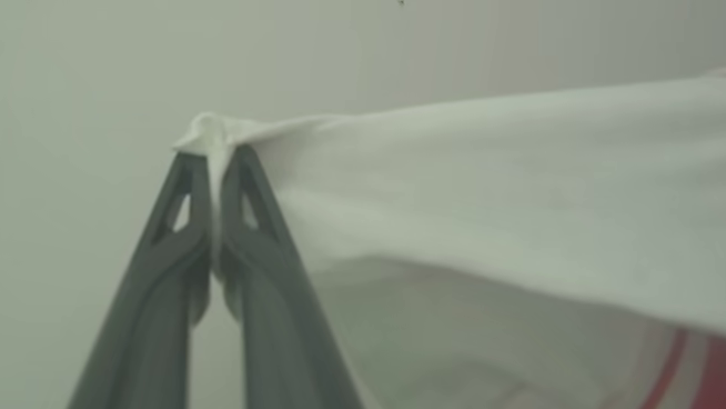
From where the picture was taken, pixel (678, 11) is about 45.7 cm away.
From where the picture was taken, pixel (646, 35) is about 45.5 cm away.
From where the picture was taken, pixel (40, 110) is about 36.1 cm away.
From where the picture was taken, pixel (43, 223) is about 38.2 cm away.
